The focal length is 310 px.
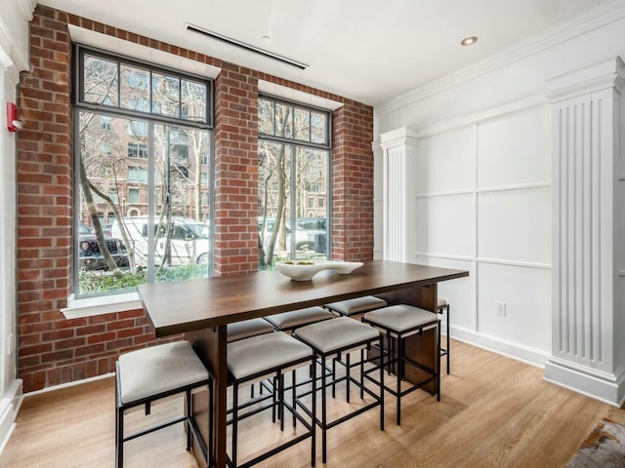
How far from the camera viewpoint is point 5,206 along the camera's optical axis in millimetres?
1995

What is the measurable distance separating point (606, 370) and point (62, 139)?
4.31 m

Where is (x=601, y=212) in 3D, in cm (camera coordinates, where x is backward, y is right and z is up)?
(-223, 205, 16)

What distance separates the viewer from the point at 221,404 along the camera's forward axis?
1416mm

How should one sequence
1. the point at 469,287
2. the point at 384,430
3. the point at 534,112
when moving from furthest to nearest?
1. the point at 469,287
2. the point at 534,112
3. the point at 384,430

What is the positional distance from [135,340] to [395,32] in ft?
11.3

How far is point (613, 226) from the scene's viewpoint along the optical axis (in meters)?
2.20

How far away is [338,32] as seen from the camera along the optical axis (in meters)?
2.65

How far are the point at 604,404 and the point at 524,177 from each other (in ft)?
5.91

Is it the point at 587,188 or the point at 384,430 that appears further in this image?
the point at 587,188

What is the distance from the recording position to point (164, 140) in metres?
3.05

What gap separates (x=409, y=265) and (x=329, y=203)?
5.96 ft

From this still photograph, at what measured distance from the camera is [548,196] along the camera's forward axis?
8.74 ft

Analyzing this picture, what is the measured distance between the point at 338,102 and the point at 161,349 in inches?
136

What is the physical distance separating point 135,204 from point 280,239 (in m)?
1.58

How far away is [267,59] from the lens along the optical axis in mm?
3078

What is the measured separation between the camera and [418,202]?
12.5 feet

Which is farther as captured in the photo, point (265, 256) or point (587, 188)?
point (265, 256)

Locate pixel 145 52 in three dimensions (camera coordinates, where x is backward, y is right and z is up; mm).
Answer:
(-2775, -1478, 1607)

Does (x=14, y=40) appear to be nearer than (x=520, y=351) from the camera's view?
Yes

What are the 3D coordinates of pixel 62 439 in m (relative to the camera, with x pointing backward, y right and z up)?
(-1.85, -1.47, -1.21)

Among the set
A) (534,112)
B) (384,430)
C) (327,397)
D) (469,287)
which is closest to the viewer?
(384,430)

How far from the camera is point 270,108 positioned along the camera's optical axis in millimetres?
3703
